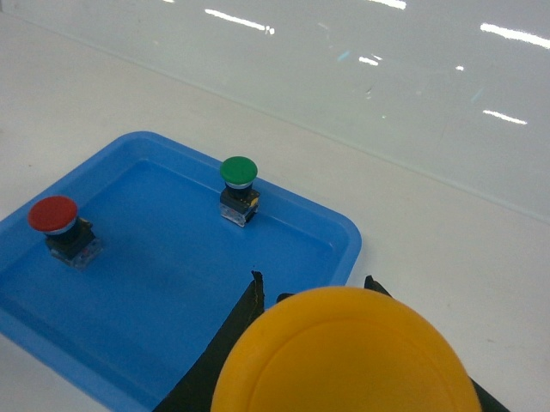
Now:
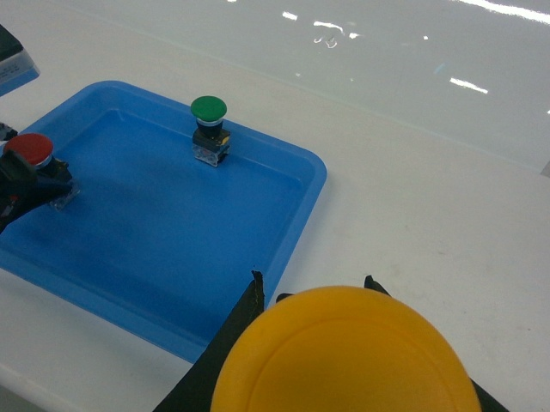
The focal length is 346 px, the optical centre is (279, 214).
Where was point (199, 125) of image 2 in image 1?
[228, 187]
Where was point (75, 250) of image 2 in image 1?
[90, 317]
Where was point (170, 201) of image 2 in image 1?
[193, 264]
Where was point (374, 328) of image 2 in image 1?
on the gripper
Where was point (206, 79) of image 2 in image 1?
[238, 128]
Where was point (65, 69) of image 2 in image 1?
[101, 115]
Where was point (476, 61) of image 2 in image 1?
[527, 120]
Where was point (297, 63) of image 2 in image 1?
[332, 115]
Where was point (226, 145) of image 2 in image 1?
[255, 205]
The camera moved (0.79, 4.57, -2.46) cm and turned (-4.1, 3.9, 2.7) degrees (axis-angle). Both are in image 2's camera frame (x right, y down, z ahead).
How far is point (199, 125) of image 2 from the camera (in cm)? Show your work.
Same point in image 1: (228, 187)
Lens distortion: small
With the camera's turn undone = (228, 187) rotated by (4.1, -3.9, -2.7) degrees = (201, 164)
Parallax in y = 164 − 125 = 39 px
Pixels from centre = 164 − 214 = -50 px
Depth = (focal length × move down − pixels from centre × move ahead) ÷ parallax = (346 × 4.57 − (-50) × (-2.46)) ÷ 39 = (1581.22 − 123) ÷ 39 = 1458.22 ÷ 39 = 37.4 cm
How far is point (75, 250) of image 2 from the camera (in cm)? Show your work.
Same point in image 1: (90, 317)
Lens distortion: small
With the camera's turn undone = (90, 317) rotated by (4.1, -3.9, -2.7) degrees = (67, 304)
Parallax in y = 304 − 250 = 54 px
Pixels from centre = 304 − 214 = 90 px
Depth = (focal length × move down − pixels from centre × move ahead) ÷ parallax = (346 × 4.57 − 90 × (-2.46)) ÷ 54 = (1581.22 − (-221.4)) ÷ 54 = 1802.62 ÷ 54 = 33.4 cm
